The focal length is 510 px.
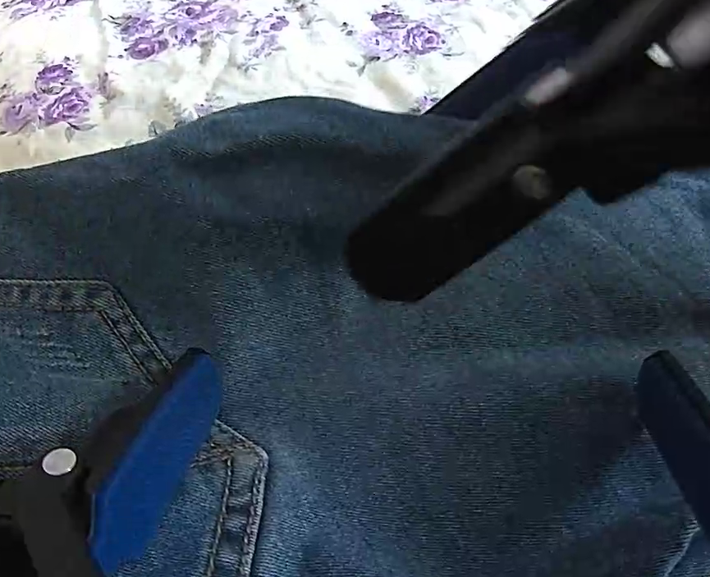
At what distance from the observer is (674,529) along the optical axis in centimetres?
8.8

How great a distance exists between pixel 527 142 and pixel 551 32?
0.236 feet

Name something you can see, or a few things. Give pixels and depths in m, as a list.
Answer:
- floral bedspread (271, 6): 0.214 m

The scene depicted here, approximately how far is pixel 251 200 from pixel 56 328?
2.27 inches

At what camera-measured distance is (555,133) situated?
0.059 meters

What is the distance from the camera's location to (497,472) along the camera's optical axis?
9.9cm

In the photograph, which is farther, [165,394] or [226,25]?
[226,25]

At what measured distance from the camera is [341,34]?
20.4cm

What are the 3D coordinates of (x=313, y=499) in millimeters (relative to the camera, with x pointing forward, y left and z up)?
(93, 9, -41)

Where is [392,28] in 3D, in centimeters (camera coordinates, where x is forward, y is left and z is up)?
(20.9, -1.5, 11.9)

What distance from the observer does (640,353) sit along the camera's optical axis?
11.4 cm

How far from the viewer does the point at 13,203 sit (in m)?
0.111

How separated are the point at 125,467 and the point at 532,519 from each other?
7.8 centimetres

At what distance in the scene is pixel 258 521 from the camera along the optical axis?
0.090 m

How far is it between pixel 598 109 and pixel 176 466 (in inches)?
3.48

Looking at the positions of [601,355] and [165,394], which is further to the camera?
[601,355]

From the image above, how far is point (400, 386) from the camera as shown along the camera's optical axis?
0.108 meters

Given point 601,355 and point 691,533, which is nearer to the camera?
point 691,533
